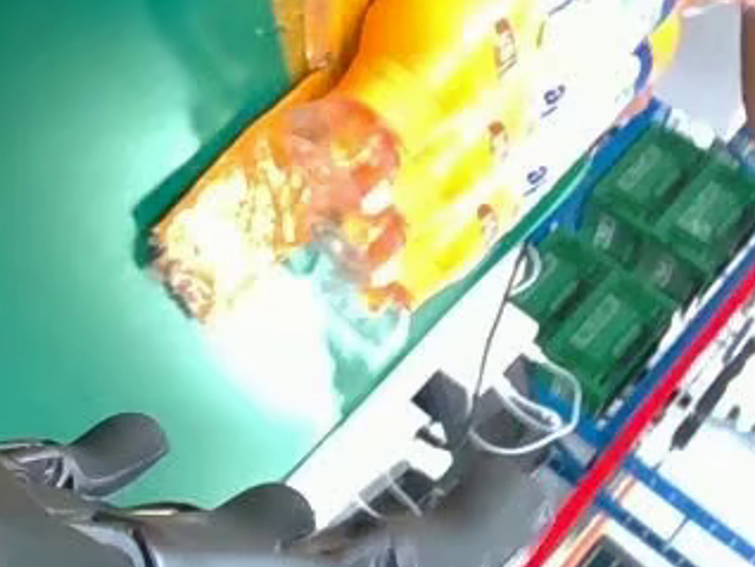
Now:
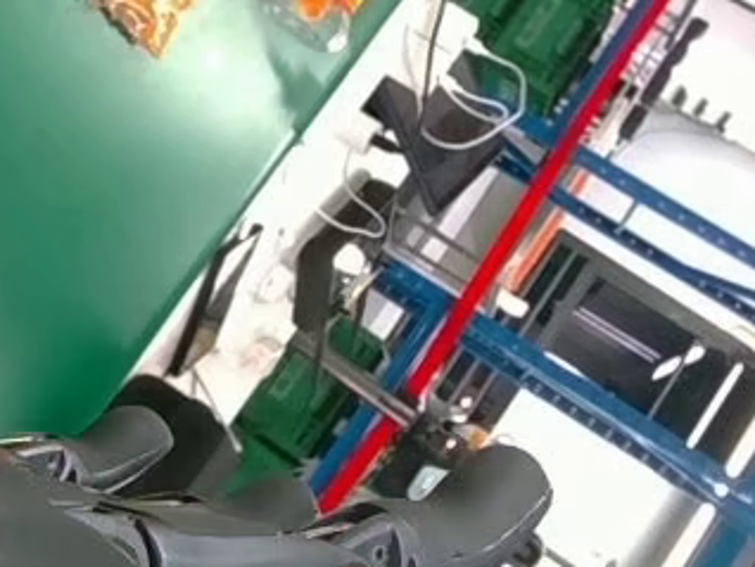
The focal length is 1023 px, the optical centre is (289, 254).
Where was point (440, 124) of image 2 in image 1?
[489, 424]
